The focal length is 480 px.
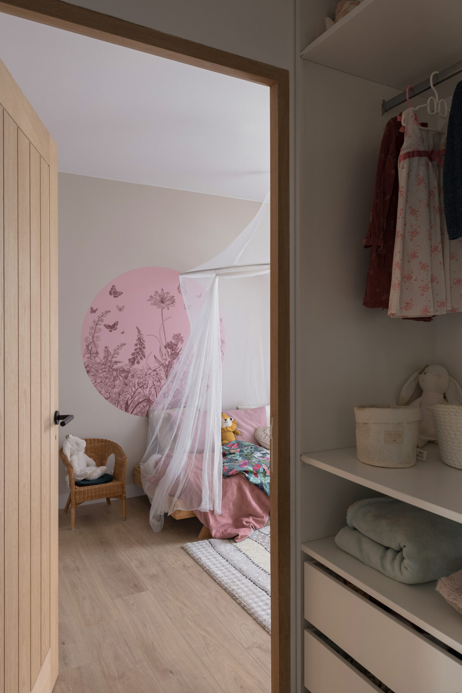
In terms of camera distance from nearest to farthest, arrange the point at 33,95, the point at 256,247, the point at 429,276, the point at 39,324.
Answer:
the point at 429,276 < the point at 39,324 < the point at 33,95 < the point at 256,247

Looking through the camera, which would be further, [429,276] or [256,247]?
[256,247]

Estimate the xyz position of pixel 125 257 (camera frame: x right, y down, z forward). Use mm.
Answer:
(-937, -785, 4284)

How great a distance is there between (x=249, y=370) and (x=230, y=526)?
1.55m

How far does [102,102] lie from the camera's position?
2.84m

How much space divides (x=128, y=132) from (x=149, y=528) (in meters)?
2.81

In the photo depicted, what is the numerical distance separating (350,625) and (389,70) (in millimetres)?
1659

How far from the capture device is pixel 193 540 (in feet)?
11.1

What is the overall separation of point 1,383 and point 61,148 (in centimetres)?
274

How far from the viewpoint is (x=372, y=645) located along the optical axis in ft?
3.89

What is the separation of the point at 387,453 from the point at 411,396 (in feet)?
1.44

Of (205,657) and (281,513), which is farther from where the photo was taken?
(205,657)

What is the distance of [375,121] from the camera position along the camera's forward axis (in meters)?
1.60

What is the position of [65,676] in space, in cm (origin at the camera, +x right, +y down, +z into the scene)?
(-70, 140, 202)

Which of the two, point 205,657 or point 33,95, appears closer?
point 205,657

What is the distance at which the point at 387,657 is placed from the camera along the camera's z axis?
114 cm

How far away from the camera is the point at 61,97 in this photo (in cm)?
280

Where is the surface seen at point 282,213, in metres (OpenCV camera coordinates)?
(0.15, -0.40, 1.45)

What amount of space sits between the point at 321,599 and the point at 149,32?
5.30ft

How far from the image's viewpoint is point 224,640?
225cm

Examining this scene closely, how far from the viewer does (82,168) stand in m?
3.94

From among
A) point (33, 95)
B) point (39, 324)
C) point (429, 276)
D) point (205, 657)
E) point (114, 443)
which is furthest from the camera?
point (114, 443)

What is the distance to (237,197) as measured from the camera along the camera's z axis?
188 inches
